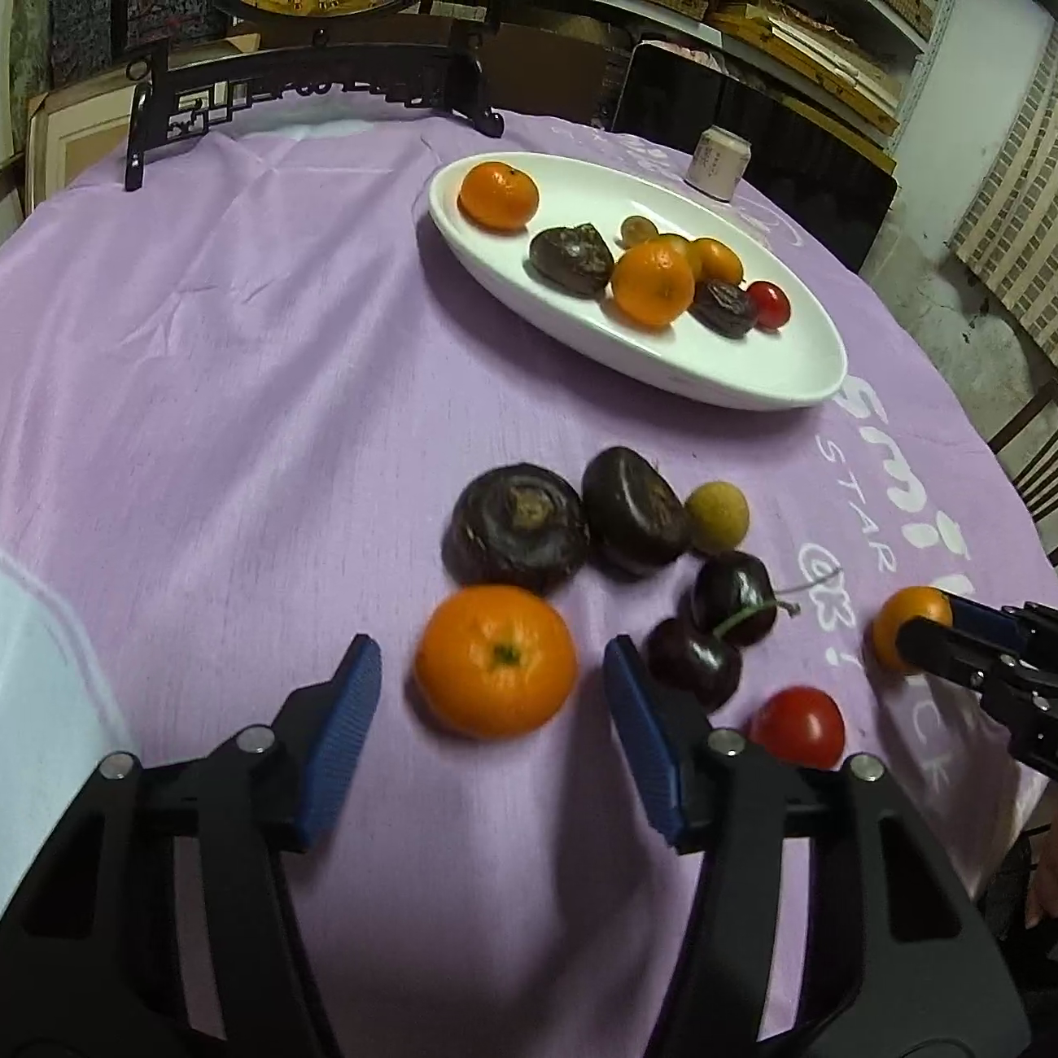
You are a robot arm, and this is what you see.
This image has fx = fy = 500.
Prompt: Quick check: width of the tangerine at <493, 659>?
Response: 0.036 metres

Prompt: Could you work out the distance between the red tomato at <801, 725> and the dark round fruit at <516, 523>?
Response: 0.099 metres

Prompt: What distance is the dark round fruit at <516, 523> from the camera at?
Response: 0.133 metres

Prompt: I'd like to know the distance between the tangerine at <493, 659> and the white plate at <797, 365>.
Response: 0.253 metres

